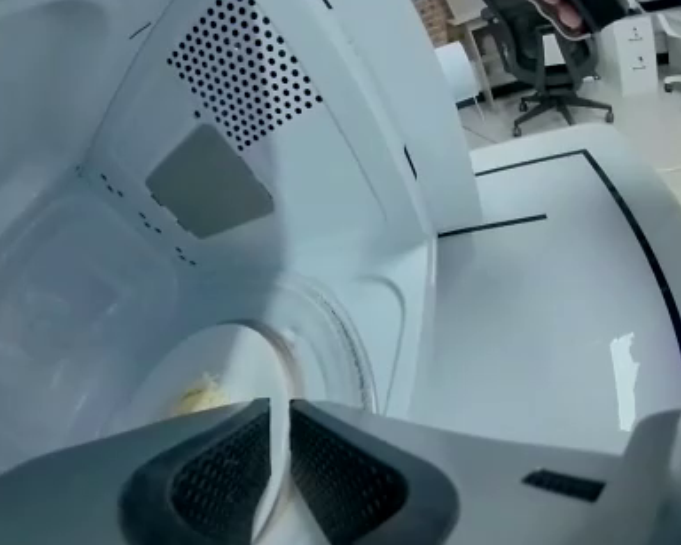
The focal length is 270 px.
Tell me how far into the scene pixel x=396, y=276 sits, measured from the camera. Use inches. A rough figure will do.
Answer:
6
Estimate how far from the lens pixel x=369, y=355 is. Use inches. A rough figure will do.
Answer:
5
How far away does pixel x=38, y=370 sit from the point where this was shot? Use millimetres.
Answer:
129
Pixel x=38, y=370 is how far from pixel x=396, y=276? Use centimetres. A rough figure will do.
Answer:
30
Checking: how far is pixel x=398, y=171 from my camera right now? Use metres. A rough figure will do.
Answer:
0.13
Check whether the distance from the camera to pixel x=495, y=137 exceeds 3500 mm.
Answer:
no
